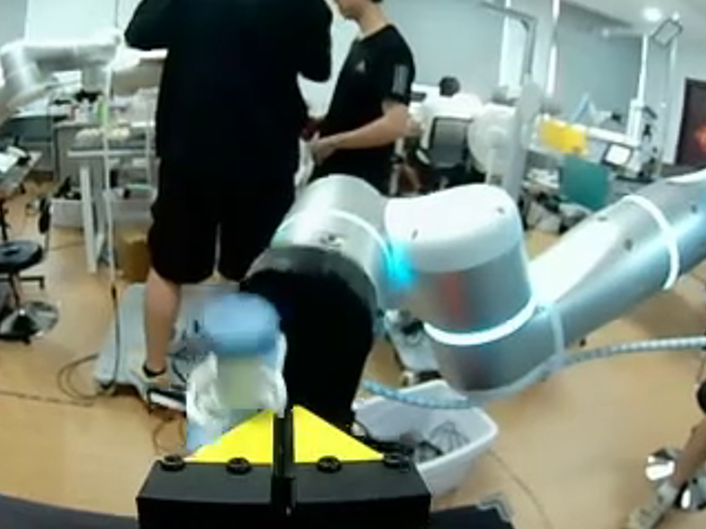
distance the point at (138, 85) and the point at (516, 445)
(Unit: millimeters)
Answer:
Around 1875 mm.
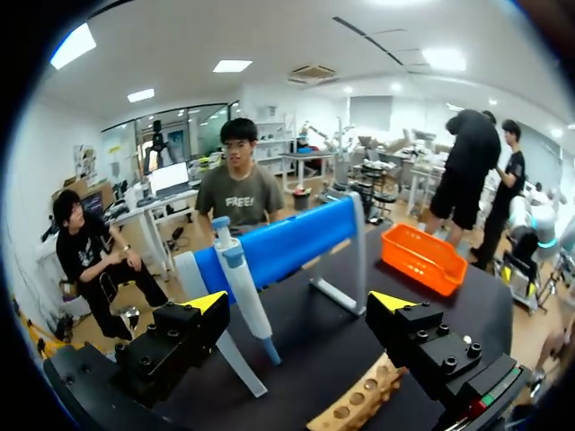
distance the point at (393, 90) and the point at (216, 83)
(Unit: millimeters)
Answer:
Around 4369 mm.
